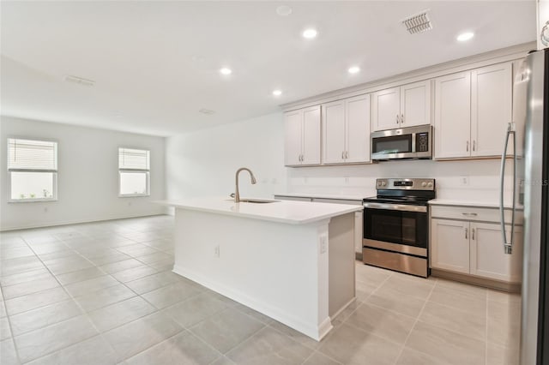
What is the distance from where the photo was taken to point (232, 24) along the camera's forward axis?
232 cm

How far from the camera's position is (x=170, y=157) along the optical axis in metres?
8.43

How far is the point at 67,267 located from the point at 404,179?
15.8 ft

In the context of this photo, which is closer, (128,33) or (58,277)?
(128,33)

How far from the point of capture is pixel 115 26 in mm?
2340

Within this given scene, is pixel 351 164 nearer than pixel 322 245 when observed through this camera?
No

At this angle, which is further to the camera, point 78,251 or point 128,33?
point 78,251

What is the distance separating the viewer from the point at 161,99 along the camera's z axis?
4.55 meters

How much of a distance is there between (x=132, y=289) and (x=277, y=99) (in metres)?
3.54

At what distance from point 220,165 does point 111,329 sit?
4968 mm

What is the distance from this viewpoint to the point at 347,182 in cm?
434

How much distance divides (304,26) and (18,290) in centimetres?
403

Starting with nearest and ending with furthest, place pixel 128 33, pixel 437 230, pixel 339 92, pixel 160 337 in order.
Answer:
pixel 160 337, pixel 128 33, pixel 437 230, pixel 339 92

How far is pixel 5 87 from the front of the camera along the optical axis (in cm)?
395

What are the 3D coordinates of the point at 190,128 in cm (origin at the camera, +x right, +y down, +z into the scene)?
(-237, -151, 711)

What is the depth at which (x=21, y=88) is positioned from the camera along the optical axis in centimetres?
397

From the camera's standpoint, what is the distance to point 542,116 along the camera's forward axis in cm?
105

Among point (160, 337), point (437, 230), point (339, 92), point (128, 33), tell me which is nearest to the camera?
point (160, 337)

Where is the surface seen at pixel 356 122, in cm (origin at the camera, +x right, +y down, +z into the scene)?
(126, -93, 390)

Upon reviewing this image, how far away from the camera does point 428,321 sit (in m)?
2.13

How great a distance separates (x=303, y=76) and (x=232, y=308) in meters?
2.97

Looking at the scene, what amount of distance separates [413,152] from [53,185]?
8064 millimetres

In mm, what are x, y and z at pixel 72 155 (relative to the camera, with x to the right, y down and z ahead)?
(-5318, -711, 6664)
